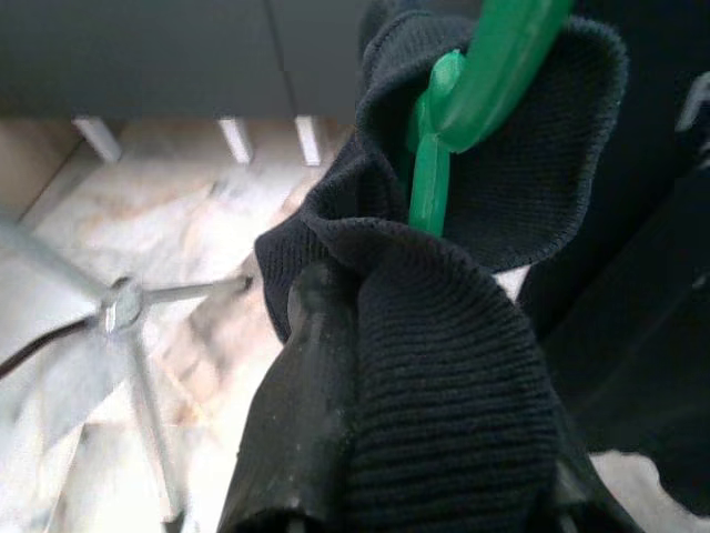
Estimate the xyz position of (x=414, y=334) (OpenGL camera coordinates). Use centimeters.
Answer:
(0.8, -0.9, -6.1)

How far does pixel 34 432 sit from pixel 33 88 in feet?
2.15

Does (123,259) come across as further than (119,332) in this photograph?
Yes

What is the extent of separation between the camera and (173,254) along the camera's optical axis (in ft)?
3.02

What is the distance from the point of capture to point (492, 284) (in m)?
0.06

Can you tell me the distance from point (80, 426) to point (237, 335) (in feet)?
0.98

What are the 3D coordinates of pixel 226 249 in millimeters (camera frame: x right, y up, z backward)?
(-259, 38, -905)

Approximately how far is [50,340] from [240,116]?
1.729 ft

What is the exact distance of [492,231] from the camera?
0.277 ft

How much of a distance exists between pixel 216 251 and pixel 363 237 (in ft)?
2.89

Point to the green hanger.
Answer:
(473, 93)

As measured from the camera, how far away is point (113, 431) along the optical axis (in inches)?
28.98

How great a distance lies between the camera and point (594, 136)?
0.07 m

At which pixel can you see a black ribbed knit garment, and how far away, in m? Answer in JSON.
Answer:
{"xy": [454, 365], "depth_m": 0.058}

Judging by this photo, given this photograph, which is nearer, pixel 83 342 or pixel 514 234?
pixel 514 234

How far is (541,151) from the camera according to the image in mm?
75

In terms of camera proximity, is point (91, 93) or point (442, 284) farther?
point (91, 93)

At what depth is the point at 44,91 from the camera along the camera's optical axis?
879 millimetres

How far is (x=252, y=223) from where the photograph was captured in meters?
0.93
